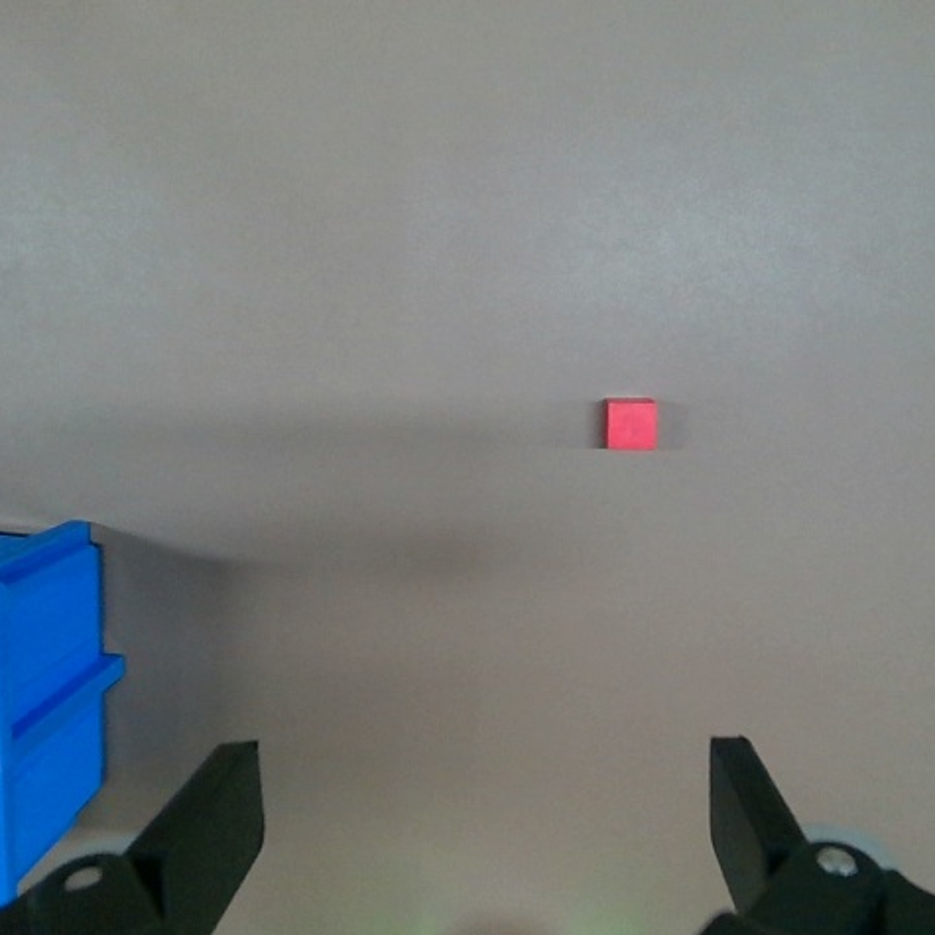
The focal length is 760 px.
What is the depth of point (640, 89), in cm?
53.8
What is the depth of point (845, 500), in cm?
59.3
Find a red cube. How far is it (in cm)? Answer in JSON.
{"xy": [630, 414], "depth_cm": 55.5}
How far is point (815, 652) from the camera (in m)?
0.619
